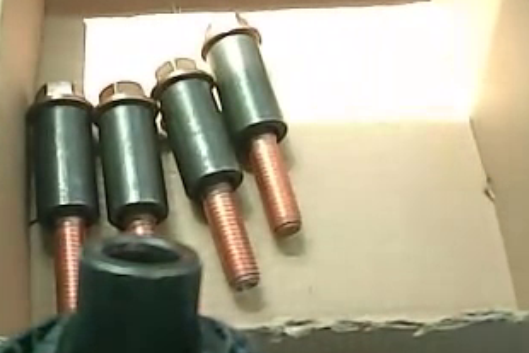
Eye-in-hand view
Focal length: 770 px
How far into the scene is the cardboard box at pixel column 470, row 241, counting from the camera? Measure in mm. 229 millimeters
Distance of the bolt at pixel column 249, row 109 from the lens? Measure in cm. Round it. 23 centimeters
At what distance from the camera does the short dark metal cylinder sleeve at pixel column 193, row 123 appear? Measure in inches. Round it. 9 inches
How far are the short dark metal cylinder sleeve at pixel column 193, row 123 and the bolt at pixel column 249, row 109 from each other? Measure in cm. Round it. 2 centimeters
